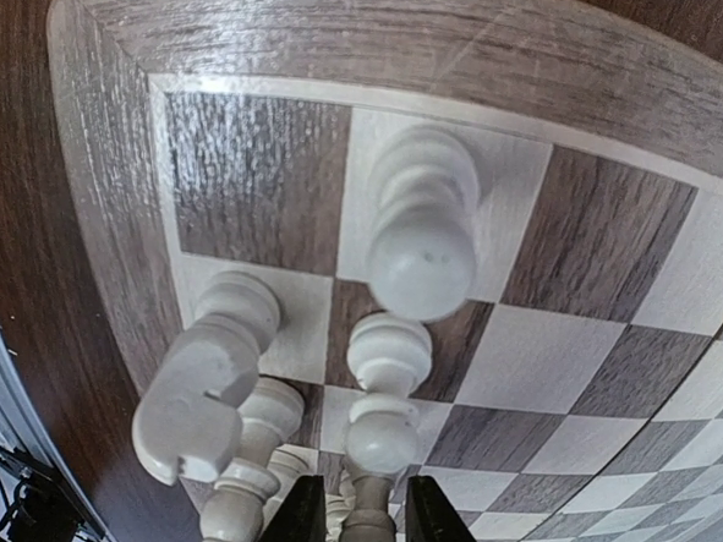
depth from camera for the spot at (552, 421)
Approx. 9.1 cm.

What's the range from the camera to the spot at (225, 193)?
Approx. 6.6 cm.

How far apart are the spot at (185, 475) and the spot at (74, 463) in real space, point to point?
Approx. 26.8 cm.

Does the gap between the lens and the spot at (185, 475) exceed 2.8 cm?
Yes.

